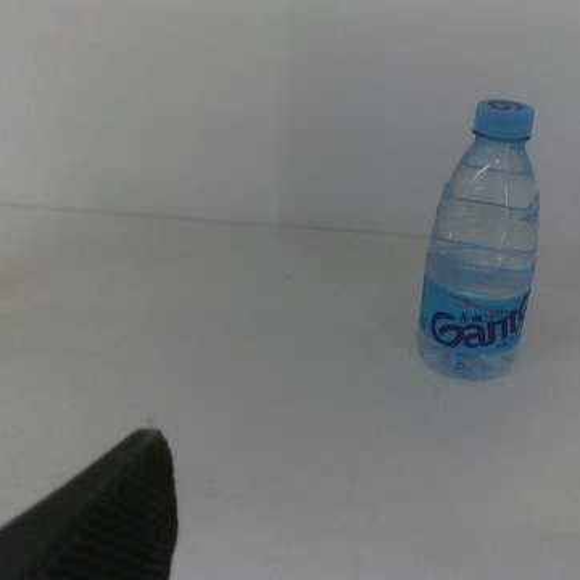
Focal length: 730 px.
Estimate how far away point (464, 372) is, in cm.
43.9
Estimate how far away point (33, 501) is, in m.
0.331
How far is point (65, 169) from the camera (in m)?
0.613
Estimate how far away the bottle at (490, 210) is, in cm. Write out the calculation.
Real span ≈ 16.1 cm
Endpoints: (457, 375), (512, 102)
Apparent span = √((512 - 457)² + (375 - 102)²) = 278 px
Distance from the camera = focal length · real span / apparent span = 730 · 16.1 / 278 = 42.3 cm
